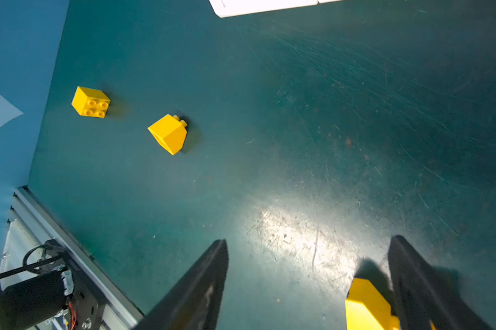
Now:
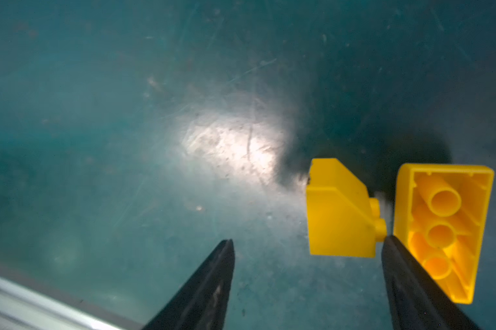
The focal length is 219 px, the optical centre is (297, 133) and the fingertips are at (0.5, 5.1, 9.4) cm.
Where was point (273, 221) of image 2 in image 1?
[326, 321]
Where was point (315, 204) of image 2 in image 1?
[351, 313]
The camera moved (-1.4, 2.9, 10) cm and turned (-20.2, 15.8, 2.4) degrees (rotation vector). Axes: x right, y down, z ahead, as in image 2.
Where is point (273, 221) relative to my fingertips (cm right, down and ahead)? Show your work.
Match in image 1: (326, 321)
Lens distortion: small
Without the rotation = (326, 321) rotated by (20.2, -15.8, -2.4) degrees = (270, 214)
Parallax in y = 214 - 221 = -7 px, too small to triangulate
Estimated depth ~ 13.7 cm
Right of the camera ~ -1.5 cm
Down from the camera ~ 5.1 cm
Offset = (right, down, depth) - fingertips = (-1.5, 5.1, 13.7) - (0.5, 5.1, 9.4) = (-2.0, 0.0, 4.3) cm
Between the fingers? no
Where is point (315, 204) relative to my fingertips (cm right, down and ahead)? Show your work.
Match in image 1: (351, 313)
Lens distortion: small
Without the rotation = (351, 313) rotated by (20.2, -15.8, -2.4) degrees = (290, 206)
Parallax in x = 290 - 315 = -25 px
Pixels from centre = 290 - 297 = -7 px
Depth = (focal length * move right - pixels from centre * move ahead) / parallax = (219 * (-1.4) - (-7) * 10) / (-25) = (-306.6 - (-70)) / (-25) = -236.6 / (-25) = 9.5 cm
Right of the camera ~ 0.8 cm
Down from the camera ~ 2.9 cm
Offset = (right, down, depth) - fingertips = (0.8, 2.9, 9.5) - (0.5, 5.1, 9.4) = (0.3, -2.2, 0.1) cm
Between the fingers? no
